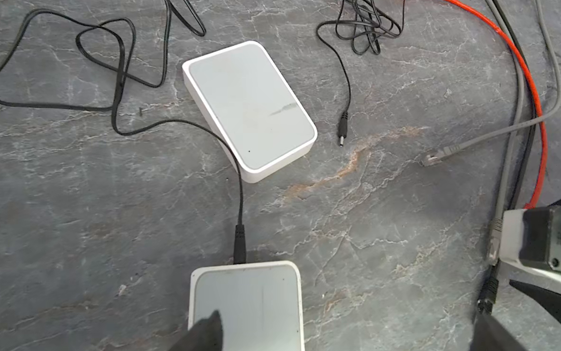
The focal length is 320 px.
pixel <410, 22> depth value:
367 millimeters.
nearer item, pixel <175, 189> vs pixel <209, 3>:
Pixel <175, 189>.
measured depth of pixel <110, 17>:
296 millimeters.
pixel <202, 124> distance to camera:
278 millimeters.
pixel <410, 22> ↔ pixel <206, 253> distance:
336 millimeters.
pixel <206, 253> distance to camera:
246 millimeters.
